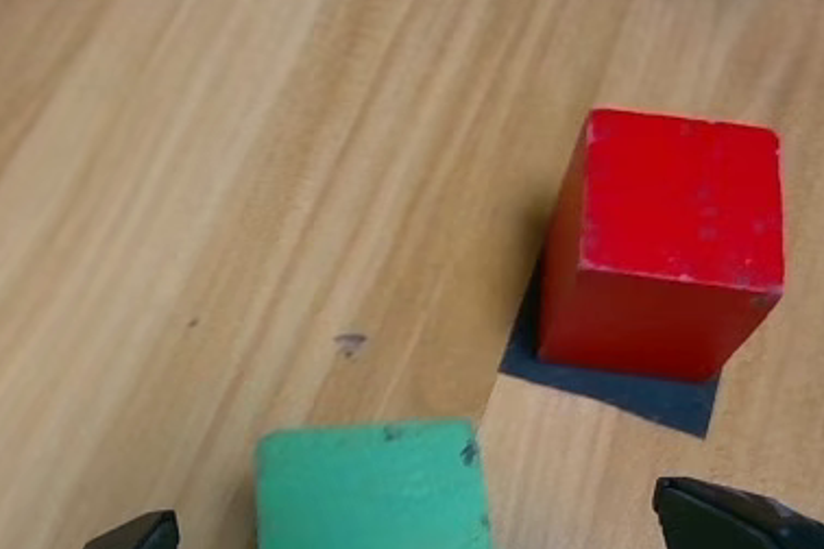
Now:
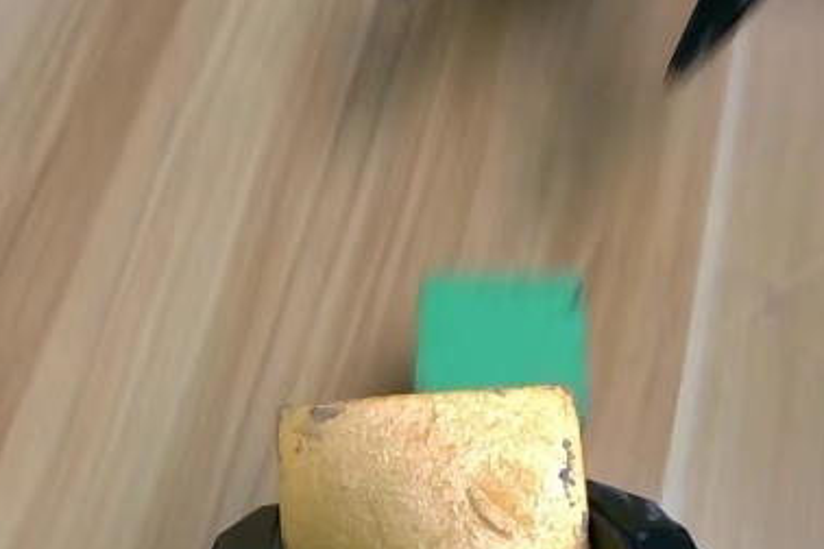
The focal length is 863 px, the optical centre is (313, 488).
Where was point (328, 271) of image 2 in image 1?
[442, 47]
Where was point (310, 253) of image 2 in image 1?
[421, 24]
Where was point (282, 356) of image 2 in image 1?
[373, 139]
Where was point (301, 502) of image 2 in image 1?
moved
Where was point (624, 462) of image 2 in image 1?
[812, 324]
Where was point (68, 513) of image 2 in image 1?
[63, 295]
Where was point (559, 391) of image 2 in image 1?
moved
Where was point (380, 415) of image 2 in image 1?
moved
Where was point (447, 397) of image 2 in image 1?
moved
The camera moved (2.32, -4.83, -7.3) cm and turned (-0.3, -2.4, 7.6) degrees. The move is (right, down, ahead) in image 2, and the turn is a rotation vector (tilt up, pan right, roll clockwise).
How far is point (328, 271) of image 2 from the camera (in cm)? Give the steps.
In image 1: (442, 47)
Lens distortion: small
Without the rotation = (442, 47) rotated by (0.3, 2.4, -7.6) degrees = (419, 23)
Shift in y = 23 - 271 = -248 px
Pixels from centre = 23 - 488 = -465 px
Depth = (focal length * move down - pixels from centre * move ahead) / shift = (863 * (-4.83) - (-465) * (-7.3)) / (-248) = (-4168.29 - 3394.5) / (-248) = -7562.79 / (-248) = 30.5 cm
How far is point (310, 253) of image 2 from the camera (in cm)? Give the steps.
In image 1: (421, 24)
Lens distortion: small
Without the rotation = (421, 24) rotated by (0.3, 2.4, -7.6) degrees = (395, 3)
Shift in y = 3 - 253 = -250 px
Pixels from centre = 3 - 488 = -485 px
Depth = (focal length * move down - pixels from centre * move ahead) / shift = (863 * (-4.83) - (-485) * (-7.3)) / (-250) = (-4168.29 - 3540.5) / (-250) = -7708.79 / (-250) = 30.8 cm
